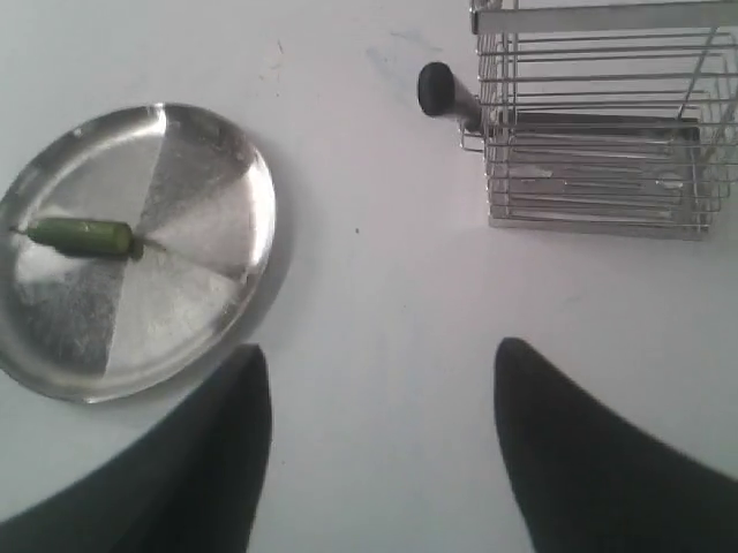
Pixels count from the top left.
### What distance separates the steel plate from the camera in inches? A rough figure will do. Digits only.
19

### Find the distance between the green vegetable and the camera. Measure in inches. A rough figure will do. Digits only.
19

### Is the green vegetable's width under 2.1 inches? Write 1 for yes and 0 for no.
1

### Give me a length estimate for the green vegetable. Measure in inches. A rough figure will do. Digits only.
4

